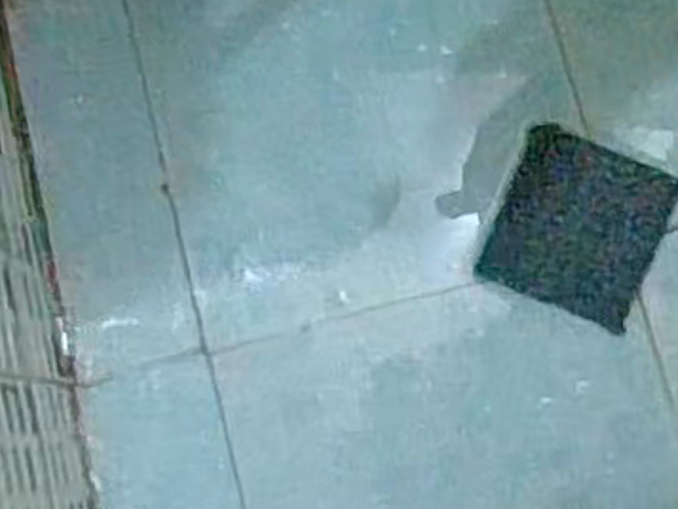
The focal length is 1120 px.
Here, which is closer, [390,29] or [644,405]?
[644,405]

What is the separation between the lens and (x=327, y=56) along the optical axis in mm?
563

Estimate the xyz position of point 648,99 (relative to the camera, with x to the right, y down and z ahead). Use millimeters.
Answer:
(153, -76, 541)

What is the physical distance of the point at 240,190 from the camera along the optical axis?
0.551m

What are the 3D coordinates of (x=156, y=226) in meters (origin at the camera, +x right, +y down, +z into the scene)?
(-0.088, -0.013, 0.547)

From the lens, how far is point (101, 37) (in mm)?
561

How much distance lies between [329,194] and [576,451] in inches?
6.68

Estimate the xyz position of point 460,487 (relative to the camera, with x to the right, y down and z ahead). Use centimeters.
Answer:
(5.6, 10.7, 51.5)

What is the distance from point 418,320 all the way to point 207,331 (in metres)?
0.100

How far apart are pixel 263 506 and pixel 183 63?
22.0 centimetres

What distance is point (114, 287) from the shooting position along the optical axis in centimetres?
54.1

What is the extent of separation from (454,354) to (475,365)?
0.011 metres

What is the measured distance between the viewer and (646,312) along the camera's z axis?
1.695 feet

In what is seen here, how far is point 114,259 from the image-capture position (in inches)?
21.44

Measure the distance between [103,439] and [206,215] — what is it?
11.6cm

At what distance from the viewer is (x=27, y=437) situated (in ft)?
1.527

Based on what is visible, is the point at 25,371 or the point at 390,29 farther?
the point at 390,29

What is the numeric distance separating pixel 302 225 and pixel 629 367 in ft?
0.557

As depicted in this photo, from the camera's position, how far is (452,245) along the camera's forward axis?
535mm

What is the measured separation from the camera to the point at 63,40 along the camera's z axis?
560 millimetres
